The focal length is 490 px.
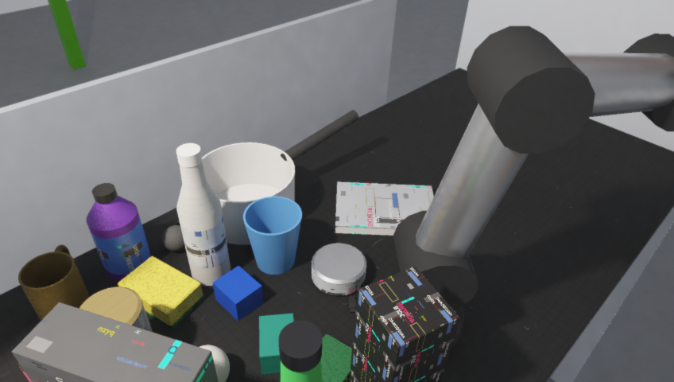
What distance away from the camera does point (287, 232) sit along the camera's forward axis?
70.6 centimetres

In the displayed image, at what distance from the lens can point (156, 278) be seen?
711mm

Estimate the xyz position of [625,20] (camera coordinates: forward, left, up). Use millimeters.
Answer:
(1049, -621, 367)

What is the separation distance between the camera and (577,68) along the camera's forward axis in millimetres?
427

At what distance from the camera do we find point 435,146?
3.525 feet

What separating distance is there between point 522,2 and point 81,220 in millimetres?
1147

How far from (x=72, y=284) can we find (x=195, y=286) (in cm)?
16.3

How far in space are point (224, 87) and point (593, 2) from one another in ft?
2.82

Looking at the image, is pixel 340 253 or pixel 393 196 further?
pixel 393 196

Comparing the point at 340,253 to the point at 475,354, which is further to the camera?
the point at 340,253

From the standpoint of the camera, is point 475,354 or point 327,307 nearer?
point 475,354

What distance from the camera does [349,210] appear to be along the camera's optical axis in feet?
2.85

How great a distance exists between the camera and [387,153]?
1044 mm

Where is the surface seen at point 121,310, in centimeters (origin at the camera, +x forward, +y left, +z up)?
(57.5, 25.5, -14.1)

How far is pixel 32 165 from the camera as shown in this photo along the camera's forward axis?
0.93 meters

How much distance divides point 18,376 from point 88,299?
15.7 cm

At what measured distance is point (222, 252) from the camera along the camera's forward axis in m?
0.73

